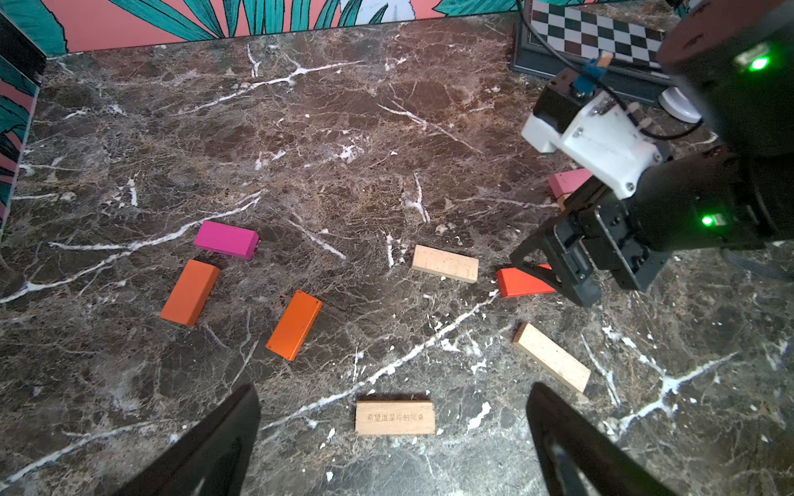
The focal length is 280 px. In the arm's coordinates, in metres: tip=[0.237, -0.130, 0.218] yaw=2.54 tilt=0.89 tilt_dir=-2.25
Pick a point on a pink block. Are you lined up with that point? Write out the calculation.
Pink block: at (221, 238)
Spot straight below the gripper: (371, 382)
Error right in the picture ≈ -0.170 m
Error up in the picture ≈ 0.138 m
Picture right, in the arm's axes = (cos(yaw), sin(yaw)) = (cos(2.54), sin(2.54)) = (-0.824, 0.566)
Picture up, in the arm's axes = (-sin(yaw), cos(yaw)) = (-0.566, -0.824)
Move = error right * picture right + error up * picture up = -0.170 * (-0.824, 0.566) + 0.138 * (-0.566, -0.824) = (0.062, -0.210) m
Target = tip + move = (0.237, -0.130) + (0.062, -0.210) = (0.299, -0.340) m
Length of the move = sqrt(0.062^2 + (-0.210)^2) = 0.219 m
Lined up (within 0.02 m)? 0.219 >= 0.02, so no
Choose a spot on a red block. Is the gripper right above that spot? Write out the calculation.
Red block: at (517, 283)
Spot straight below the gripper: (371, 382)
Error right in the picture ≈ 0.162 m
Error up in the picture ≈ 0.094 m
Picture right, in the arm's axes = (cos(yaw), sin(yaw)) = (cos(2.54), sin(2.54)) = (-0.824, 0.566)
Picture up, in the arm's axes = (-sin(yaw), cos(yaw)) = (-0.566, -0.824)
Move = error right * picture right + error up * picture up = 0.162 * (-0.824, 0.566) + 0.094 * (-0.566, -0.824) = (-0.187, 0.014) m
Target = tip + move = (0.237, -0.130) + (-0.187, 0.014) = (0.050, -0.116) m
Length of the move = sqrt((-0.187)^2 + 0.014^2) = 0.188 m
Lined up (within 0.02 m)? 0.188 >= 0.02, so no
